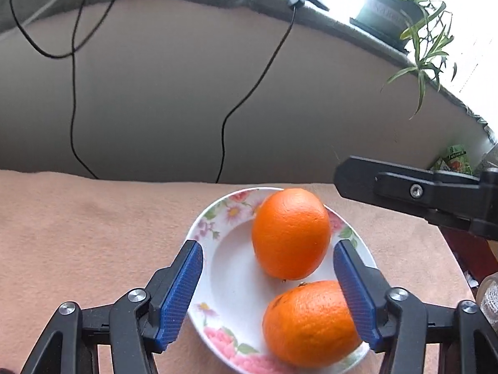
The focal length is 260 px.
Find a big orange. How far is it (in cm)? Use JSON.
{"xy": [290, 237], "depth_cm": 18.3}
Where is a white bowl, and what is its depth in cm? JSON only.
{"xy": [232, 295], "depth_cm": 18.8}
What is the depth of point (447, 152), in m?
0.680
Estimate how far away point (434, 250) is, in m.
0.328
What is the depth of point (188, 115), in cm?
34.7
